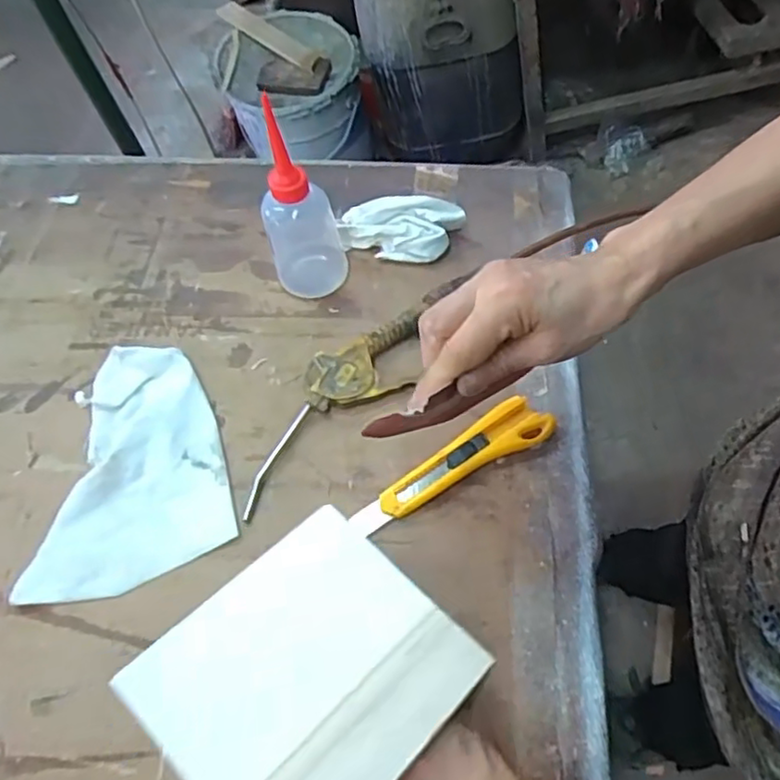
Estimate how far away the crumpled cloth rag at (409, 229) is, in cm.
61.0
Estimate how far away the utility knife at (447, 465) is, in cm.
50.0
